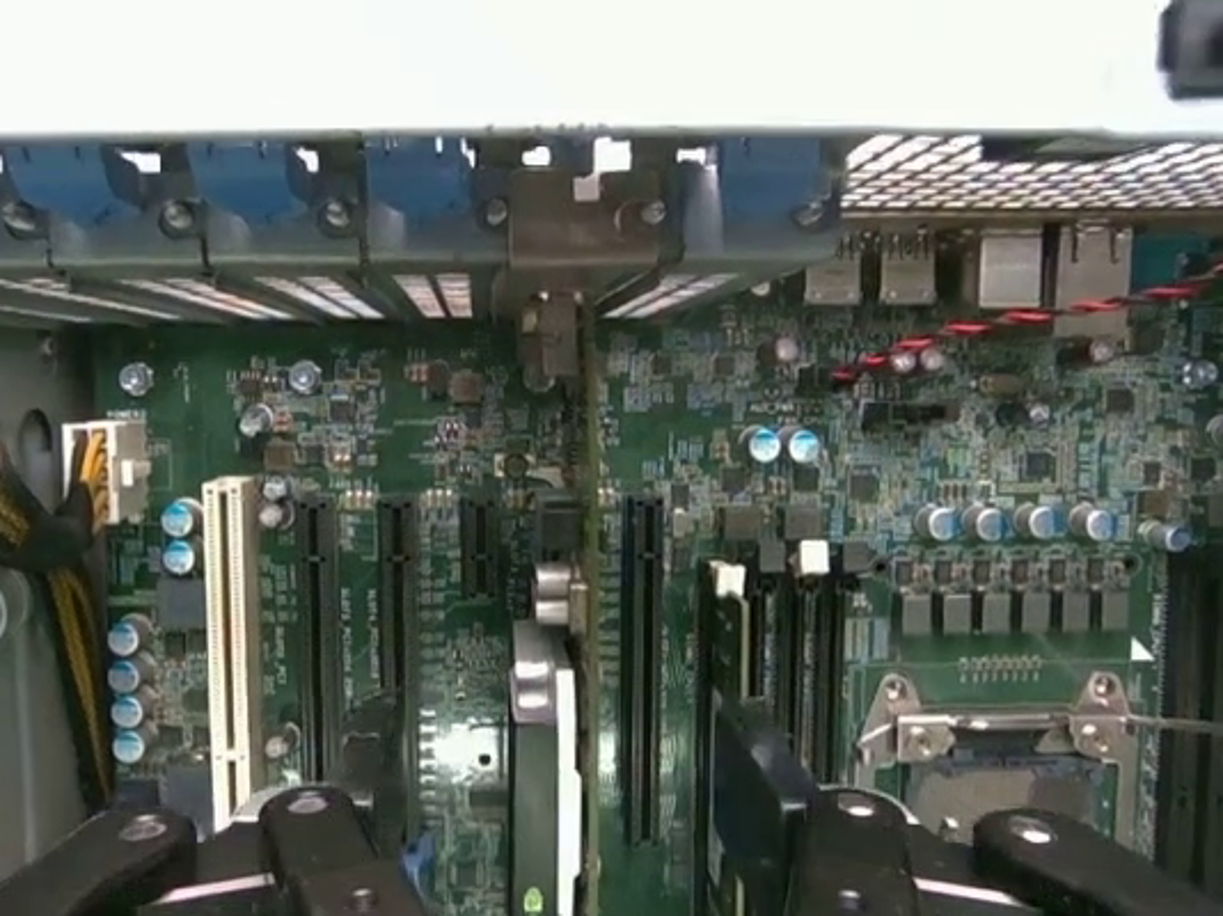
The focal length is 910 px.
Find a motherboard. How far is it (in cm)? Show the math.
Pixel: (878, 509)
Edges: (113, 682), (1188, 549)
Span in the image = √((1188 - 113)² + (682 - 549)²) = 1083 px
Actual span ≈ 27.2 cm
Distance = focal length · actual span / span in the image = 910 · 27.2 / 1083 = 22.9 cm
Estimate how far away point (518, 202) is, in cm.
11.5
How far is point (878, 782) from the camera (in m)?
0.236
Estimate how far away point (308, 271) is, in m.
0.124
